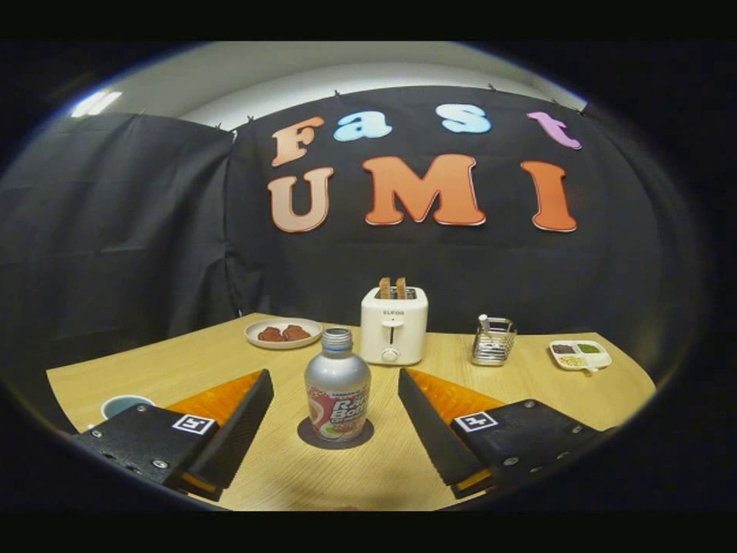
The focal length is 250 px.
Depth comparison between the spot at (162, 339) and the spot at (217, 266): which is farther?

the spot at (217, 266)

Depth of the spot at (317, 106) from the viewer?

78.3 cm

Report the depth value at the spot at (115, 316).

50.1 cm

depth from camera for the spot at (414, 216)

75.2 cm

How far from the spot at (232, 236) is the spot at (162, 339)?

57.3 cm

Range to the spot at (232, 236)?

95.0 cm

